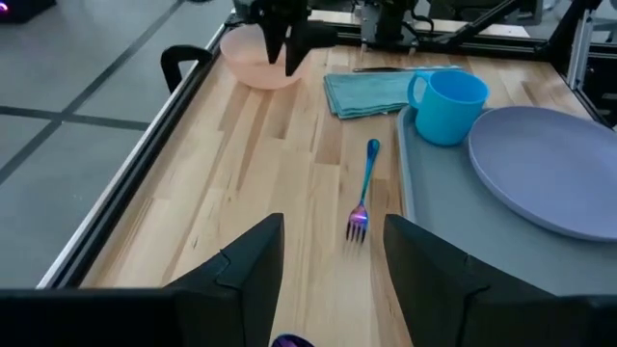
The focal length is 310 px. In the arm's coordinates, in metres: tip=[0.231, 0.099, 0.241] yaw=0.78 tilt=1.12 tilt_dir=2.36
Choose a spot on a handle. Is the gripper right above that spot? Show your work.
Handle: pixel (373, 143)
Spot straight below the gripper: below the picture
Offset right in the picture ≈ 0.082 m
Offset up in the picture ≈ 0.325 m
Picture right, in the arm's axes = (cos(yaw), sin(yaw)) = (cos(0.78), sin(0.78)) = (0.711, 0.703)
Picture up, in the arm's axes = (-sin(yaw), cos(yaw)) = (-0.703, 0.711)
Move = offset right · picture right + offset up · picture up = 0.082 · (0.711, 0.703) + 0.325 · (-0.703, 0.711) = (-0.170, 0.289) m
Goal = tip + move = (0.231, 0.099) + (-0.170, 0.289) = (0.061, 0.388) m
Length of the move = √((-0.170)² + 0.289²) = 0.335 m
Lined up (within 0.02 m)? 0.335 ≥ 0.02, so no
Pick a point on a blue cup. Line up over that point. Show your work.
Blue cup: pixel (446, 100)
Spot straight below the gripper: below the picture
Offset right in the picture ≈ 0.175 m
Offset up in the picture ≈ 0.315 m
Picture right, in the arm's axes = (cos(yaw), sin(yaw)) = (cos(0.78), sin(0.78)) = (0.711, 0.703)
Picture up, in the arm's axes = (-sin(yaw), cos(yaw)) = (-0.703, 0.711)
Move = offset right · picture right + offset up · picture up = 0.175 · (0.711, 0.703) + 0.315 · (-0.703, 0.711) = (-0.097, 0.347) m
Goal = tip + move = (0.231, 0.099) + (-0.097, 0.347) = (0.134, 0.446) m
Length of the move = √((-0.097)² + 0.347²) = 0.360 m
Lined up before moving (within 0.02 m)? 0.360 ≥ 0.02, so no
